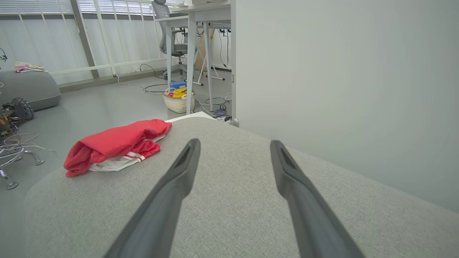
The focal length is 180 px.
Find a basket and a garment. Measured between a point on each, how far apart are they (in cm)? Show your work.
Basket: at (176, 104), depth ≈ 154.5 cm
Garment: at (118, 147), depth ≈ 34.8 cm
Difference across the image ≈ 34.6 cm
Depth difference = 154.5 - 34.8 = 119.7 cm
Straight-line distance = sqrt(difference across the image^2 + depth difference^2) = sqrt(34.6^2 + 119.7^2) = 124.6 cm
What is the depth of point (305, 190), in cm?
7.3
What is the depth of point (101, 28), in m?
2.368
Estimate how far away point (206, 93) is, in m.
2.123
